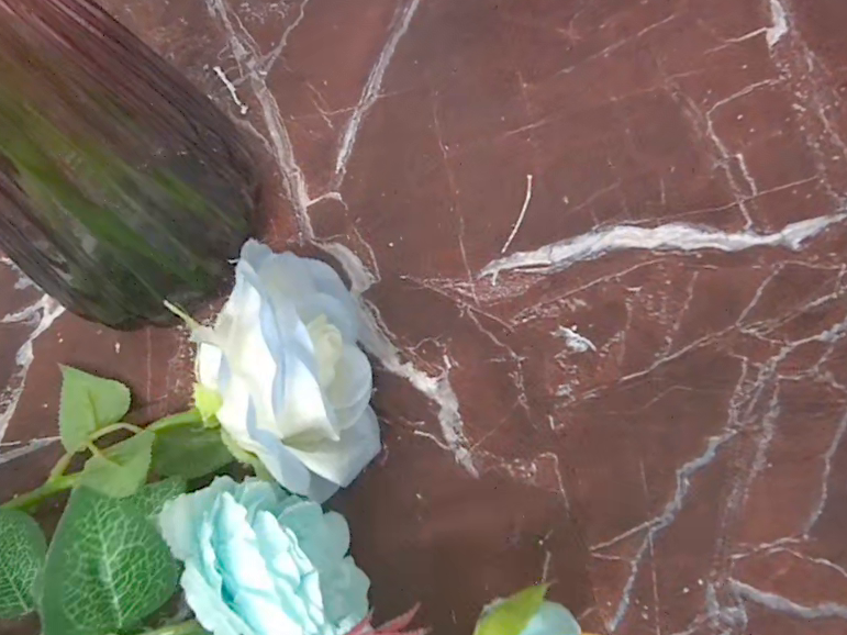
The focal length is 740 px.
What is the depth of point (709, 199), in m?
0.284
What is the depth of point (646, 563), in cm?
24.3
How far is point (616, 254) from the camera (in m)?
0.286
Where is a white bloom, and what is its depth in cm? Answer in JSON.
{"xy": [282, 361], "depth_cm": 23.4}
